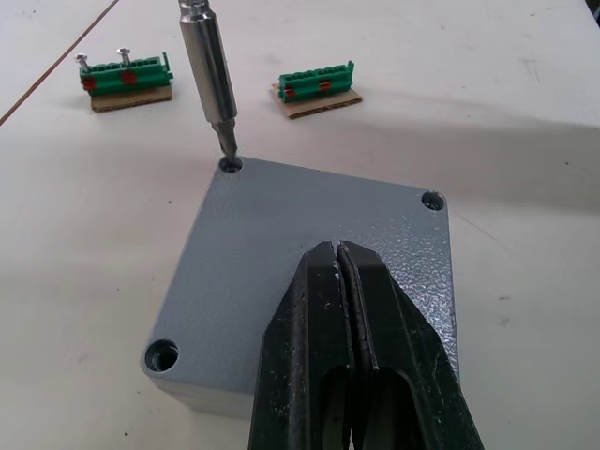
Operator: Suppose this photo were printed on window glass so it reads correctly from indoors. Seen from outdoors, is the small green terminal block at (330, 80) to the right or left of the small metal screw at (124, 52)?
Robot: left
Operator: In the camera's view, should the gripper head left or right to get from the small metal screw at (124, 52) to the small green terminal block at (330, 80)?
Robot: right
